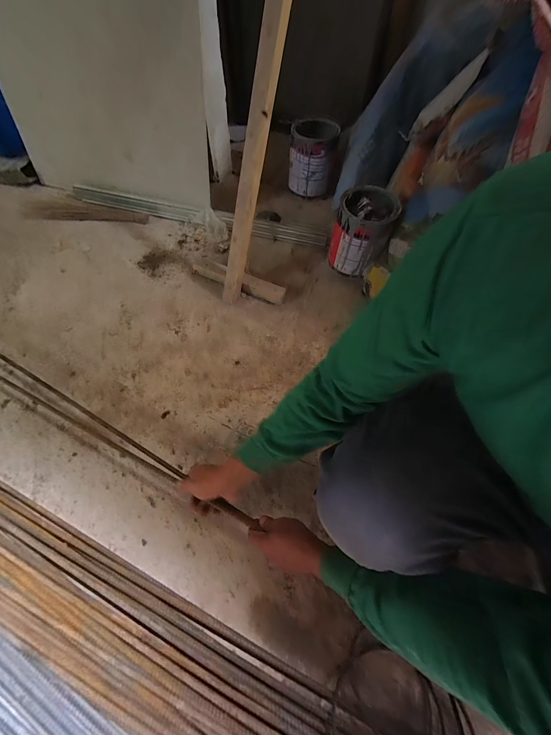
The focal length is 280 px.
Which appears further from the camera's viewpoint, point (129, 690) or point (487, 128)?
point (487, 128)

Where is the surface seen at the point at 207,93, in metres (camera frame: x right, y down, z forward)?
(-0.207, -0.838, 0.834)

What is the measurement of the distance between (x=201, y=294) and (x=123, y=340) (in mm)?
257

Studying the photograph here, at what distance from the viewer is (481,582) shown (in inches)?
12.99

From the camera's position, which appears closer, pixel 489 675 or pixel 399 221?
pixel 489 675

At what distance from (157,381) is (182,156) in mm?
846

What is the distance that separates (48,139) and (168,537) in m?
1.347

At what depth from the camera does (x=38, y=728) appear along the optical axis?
44.6cm

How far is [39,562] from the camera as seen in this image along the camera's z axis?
531mm

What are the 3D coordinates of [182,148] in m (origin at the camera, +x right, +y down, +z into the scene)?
(-0.328, -0.773, 0.967)

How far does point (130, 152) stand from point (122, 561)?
4.208ft

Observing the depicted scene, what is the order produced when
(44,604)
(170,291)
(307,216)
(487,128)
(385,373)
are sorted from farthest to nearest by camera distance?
(307,216), (170,291), (487,128), (44,604), (385,373)

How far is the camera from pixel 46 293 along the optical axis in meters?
0.844

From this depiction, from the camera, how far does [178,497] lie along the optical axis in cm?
61.2

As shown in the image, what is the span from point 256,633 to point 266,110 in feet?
3.302

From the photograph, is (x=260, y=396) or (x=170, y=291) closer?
(x=260, y=396)

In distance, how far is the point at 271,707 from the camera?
467mm

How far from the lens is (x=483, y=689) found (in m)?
0.268

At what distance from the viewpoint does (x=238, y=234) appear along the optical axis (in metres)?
0.729

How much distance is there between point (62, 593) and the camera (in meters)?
0.510

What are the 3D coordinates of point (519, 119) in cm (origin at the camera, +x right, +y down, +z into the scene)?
(44.7, -45.7, 51.8)

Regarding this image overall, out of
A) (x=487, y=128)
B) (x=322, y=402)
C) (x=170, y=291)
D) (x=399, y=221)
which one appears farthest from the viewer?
(x=170, y=291)

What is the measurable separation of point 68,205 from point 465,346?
1.256 meters
